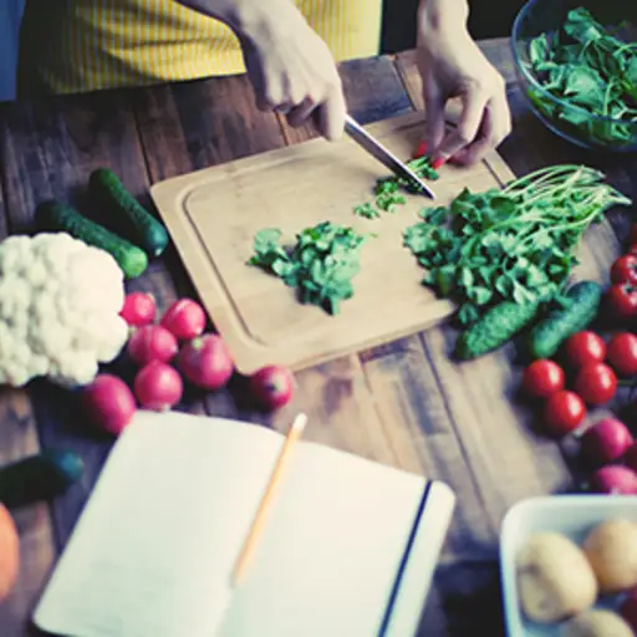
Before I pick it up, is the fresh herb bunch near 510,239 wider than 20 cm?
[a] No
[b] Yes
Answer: a
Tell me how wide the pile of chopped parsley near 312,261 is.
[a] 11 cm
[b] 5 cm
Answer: a
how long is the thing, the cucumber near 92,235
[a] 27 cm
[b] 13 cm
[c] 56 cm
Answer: b
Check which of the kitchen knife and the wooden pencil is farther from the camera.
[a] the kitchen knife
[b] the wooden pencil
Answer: a
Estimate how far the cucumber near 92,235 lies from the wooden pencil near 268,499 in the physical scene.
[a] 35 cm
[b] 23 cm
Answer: a
